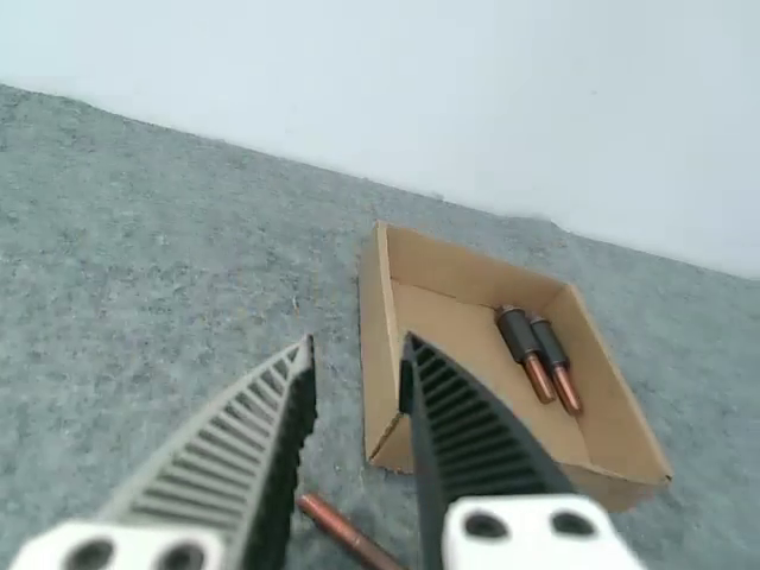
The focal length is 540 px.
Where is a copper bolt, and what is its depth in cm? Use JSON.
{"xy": [534, 368], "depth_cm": 34.3}
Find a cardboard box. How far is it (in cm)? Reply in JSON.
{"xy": [436, 290], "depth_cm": 38.0}
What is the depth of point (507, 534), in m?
0.072
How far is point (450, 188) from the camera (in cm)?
53.6
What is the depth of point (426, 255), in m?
0.355
